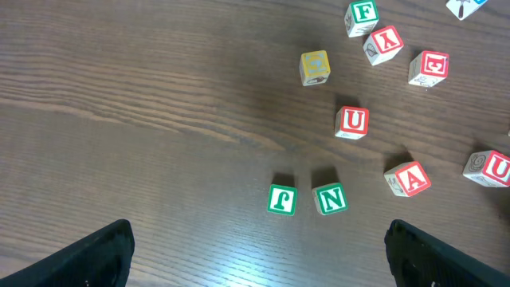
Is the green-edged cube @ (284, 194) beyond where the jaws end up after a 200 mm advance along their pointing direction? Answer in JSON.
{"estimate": false}
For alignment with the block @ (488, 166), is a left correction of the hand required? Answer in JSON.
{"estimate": false}
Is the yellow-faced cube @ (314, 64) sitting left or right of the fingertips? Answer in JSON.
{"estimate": "right"}
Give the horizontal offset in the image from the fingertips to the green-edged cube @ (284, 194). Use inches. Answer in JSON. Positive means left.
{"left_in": -1.2}
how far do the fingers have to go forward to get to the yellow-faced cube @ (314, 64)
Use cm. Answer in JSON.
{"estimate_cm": 25.1}
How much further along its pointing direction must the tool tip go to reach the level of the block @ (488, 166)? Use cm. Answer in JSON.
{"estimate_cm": 16.8}
